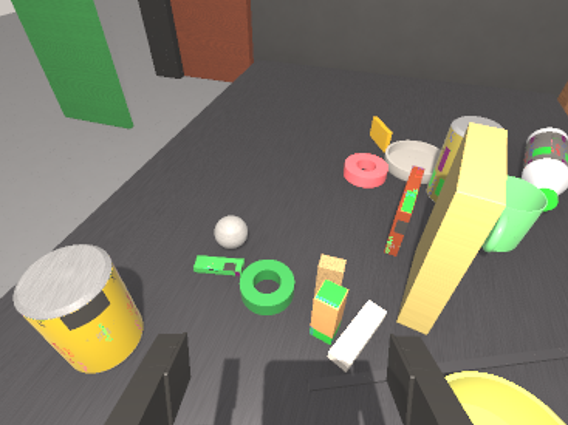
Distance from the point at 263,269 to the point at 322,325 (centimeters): 9.7cm
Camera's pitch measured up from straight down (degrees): 46°
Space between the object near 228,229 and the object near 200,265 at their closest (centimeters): 1.3cm
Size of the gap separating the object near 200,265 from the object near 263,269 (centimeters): 0.6cm
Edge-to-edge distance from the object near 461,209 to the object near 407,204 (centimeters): 2.0cm
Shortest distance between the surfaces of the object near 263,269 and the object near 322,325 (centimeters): 3.5cm
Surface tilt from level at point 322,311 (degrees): 89°
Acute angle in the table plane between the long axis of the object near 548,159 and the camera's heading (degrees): 31°
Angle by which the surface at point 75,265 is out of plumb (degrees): 90°
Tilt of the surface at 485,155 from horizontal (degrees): 0°
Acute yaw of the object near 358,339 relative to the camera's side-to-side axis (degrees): 49°
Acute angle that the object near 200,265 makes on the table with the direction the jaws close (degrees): 5°
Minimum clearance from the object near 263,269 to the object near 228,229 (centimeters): 3.6cm
